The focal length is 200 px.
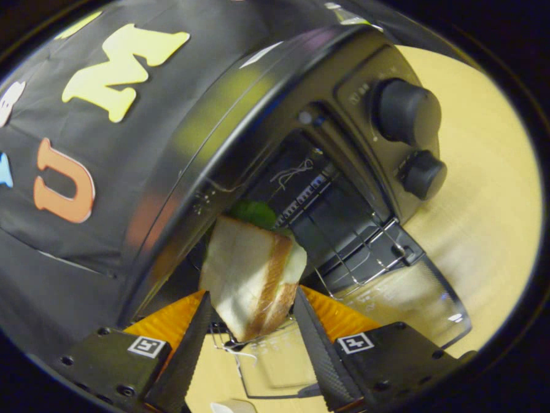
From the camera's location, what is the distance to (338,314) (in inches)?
3.61

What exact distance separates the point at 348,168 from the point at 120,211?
2.069ft

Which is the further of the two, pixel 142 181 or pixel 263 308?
pixel 142 181

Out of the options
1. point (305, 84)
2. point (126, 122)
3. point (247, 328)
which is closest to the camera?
point (305, 84)

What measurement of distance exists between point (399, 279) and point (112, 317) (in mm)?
901

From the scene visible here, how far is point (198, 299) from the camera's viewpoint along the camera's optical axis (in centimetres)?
11.2

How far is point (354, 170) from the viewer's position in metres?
0.09

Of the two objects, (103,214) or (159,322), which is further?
(103,214)

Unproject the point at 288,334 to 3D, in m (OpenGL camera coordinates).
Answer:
(0.021, -0.166, -0.181)

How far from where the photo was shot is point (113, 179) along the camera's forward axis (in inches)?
16.46

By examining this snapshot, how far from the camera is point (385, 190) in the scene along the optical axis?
0.10 metres

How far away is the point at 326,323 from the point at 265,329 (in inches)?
2.34

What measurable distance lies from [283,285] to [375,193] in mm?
89

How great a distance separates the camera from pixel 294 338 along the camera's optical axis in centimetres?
17.2

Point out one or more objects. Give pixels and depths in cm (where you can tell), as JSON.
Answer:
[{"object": "wire rack", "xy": [355, 242]}, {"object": "toaster oven", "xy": [282, 149]}, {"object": "sandwich", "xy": [251, 274], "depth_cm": 12.6}]

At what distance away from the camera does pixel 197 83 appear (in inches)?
14.92

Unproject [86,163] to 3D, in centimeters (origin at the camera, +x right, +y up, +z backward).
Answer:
(-53.6, 15.5, -35.9)

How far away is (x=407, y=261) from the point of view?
120 millimetres
